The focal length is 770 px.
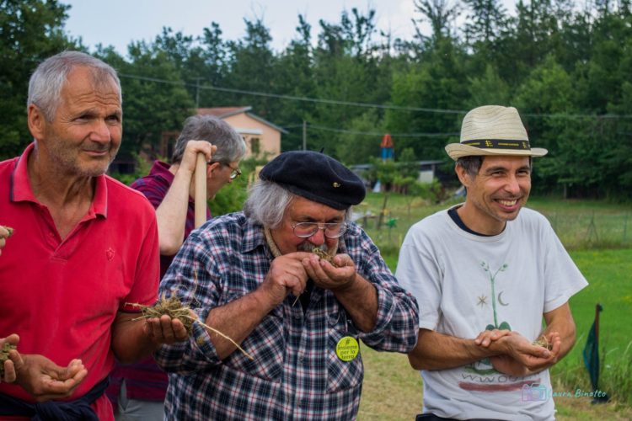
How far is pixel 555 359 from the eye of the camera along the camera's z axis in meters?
3.45

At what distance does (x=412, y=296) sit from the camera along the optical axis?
3.33 m

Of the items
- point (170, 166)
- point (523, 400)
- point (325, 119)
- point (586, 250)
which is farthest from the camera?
point (325, 119)

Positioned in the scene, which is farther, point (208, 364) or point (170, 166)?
point (170, 166)

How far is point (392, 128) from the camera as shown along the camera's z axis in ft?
241

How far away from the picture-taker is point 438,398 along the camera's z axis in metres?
3.54

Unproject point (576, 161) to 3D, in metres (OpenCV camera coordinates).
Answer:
(18.66, -3.53, 54.94)

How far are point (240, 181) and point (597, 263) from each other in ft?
48.3

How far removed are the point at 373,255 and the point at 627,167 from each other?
53.3 m

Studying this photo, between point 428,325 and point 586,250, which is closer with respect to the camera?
point 428,325

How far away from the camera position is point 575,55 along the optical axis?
211ft

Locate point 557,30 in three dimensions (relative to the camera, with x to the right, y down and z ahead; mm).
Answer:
(20870, -15552, 66375)

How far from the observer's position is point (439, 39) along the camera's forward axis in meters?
72.8

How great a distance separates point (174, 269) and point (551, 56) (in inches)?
2492

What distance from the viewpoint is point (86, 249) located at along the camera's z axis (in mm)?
2725

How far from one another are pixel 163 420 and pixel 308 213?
131 centimetres

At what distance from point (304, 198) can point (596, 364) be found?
17.3 ft

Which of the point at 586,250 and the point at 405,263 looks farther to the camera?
the point at 586,250

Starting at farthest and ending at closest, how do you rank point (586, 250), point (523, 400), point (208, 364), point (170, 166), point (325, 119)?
point (325, 119) → point (586, 250) → point (170, 166) → point (523, 400) → point (208, 364)

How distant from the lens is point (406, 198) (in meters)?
52.4

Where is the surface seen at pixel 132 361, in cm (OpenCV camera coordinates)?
(-71, 58, 297)

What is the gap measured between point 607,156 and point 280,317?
54.6 meters

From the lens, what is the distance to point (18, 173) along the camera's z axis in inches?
105
